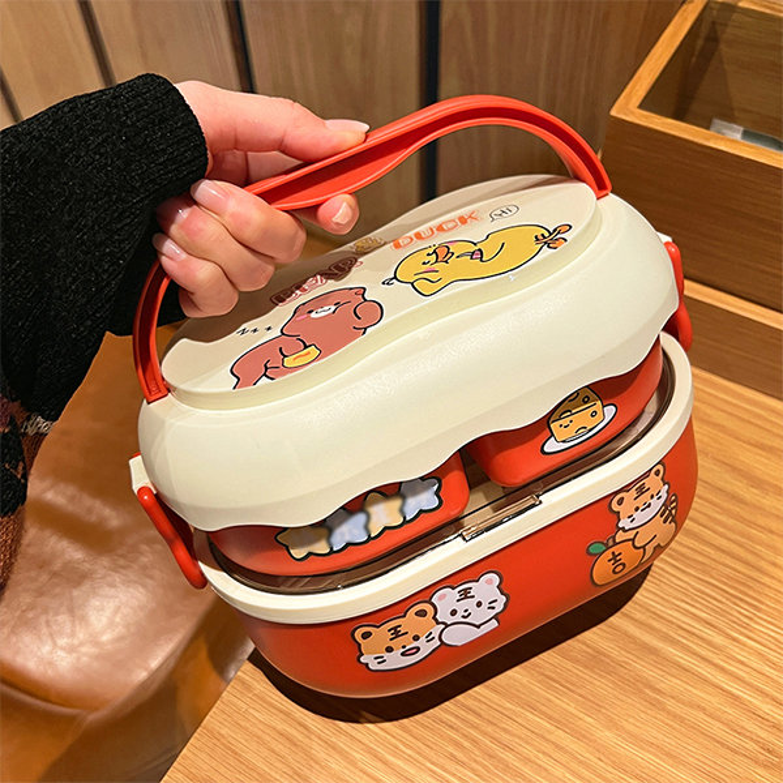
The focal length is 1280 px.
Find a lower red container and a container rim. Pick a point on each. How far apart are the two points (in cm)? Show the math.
Lower red container: pixel (482, 563), depth ~ 45.3 cm
Container rim: pixel (461, 544), depth ~ 44.6 cm
Gap in the image plane ~ 1.1 cm
Depth gap = 45.3 - 44.6 = 0.7 cm
Straight-line distance = sqrt(gap in the image plane**2 + depth gap**2) = sqrt(1.1**2 + 0.7**2) = 1.3 cm
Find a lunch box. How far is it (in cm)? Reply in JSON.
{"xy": [428, 419], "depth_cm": 42.1}
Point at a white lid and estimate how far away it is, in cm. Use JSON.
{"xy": [406, 353], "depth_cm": 42.6}
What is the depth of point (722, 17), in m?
0.570
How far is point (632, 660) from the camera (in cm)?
51.0
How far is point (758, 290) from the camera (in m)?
0.565
